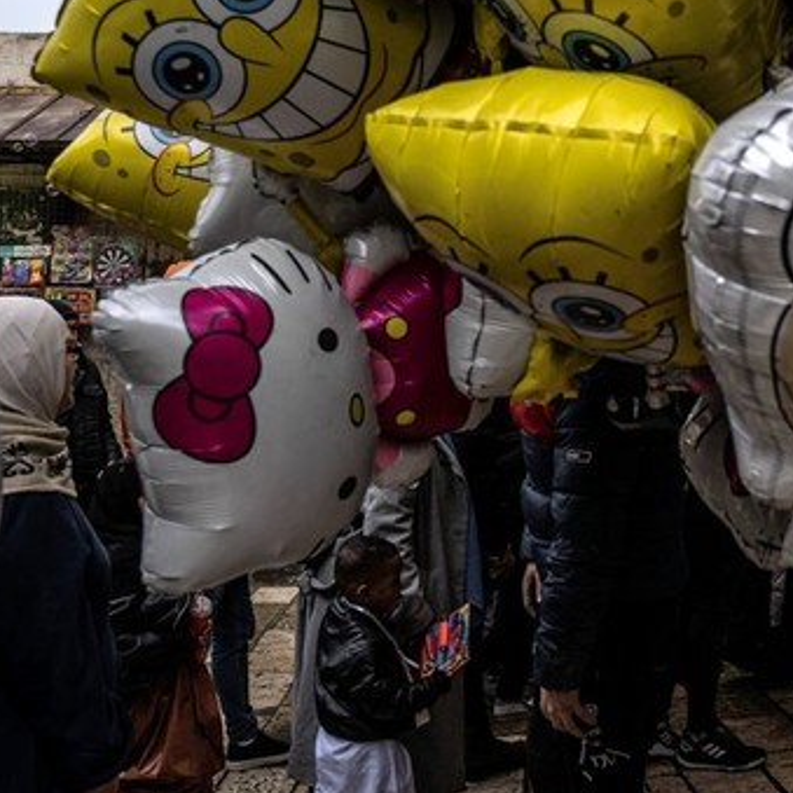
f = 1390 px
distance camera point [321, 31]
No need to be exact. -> 1.81 m.
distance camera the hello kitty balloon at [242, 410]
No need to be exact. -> 1.83 m.
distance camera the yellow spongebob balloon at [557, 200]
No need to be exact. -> 1.60 m.
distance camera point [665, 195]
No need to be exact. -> 1.58 m.
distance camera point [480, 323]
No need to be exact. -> 1.93 m.
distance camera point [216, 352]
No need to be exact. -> 1.82 m.
